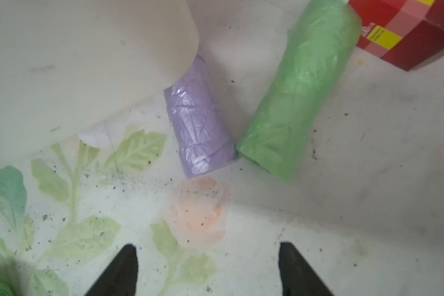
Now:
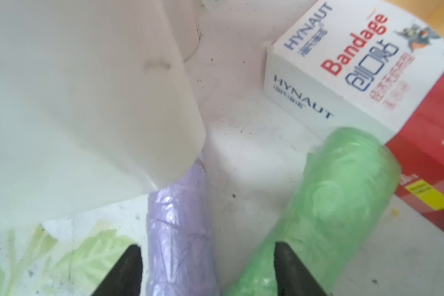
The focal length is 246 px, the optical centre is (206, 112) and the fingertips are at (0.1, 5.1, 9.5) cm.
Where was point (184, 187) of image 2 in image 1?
[192, 77]
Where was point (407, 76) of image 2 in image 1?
out of view
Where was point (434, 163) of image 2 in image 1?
[384, 7]
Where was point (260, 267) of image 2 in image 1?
[260, 119]
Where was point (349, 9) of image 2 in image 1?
out of view
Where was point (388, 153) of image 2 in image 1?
[350, 9]
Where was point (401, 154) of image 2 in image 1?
[360, 7]
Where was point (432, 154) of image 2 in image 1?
out of view
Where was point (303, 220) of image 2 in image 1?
[288, 78]
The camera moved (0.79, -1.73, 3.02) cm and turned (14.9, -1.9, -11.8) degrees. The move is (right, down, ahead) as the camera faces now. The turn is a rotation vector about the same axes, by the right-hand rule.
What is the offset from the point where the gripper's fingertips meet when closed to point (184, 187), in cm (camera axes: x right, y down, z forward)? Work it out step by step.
Match in image 1: (192, 77)
Lens distortion: small, but non-square pixels can throw off triangulation
Estimated depth ~ 13.2 cm
Right of the camera ~ -1.2 cm
Down from the camera ~ 3.7 cm
From the fingertips = (right, down, depth) - fingertips = (-1.2, 3.7, 13.2) - (0.1, 5.1, 9.5) = (-1.3, -1.4, 3.7) cm
Would the fingertips close on that exact spot? no
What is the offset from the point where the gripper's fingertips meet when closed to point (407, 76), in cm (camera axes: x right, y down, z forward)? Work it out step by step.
Match in image 1: out of view, so can't triangulate
Estimated depth ~ 12.3 cm
Right of the camera = (x - centre x) * depth / focal length = (407 - 206) * 12.3 / 246 = 10.1 cm
Down from the camera = (y - centre y) * depth / focal length = (76 - 112) * 12.3 / 246 = -1.8 cm
From the fingertips = (right, down, depth) - fingertips = (10.1, -1.8, 12.3) - (0.1, 5.1, 9.5) = (10.0, -6.9, 2.8) cm
Would the fingertips close on that exact spot? no
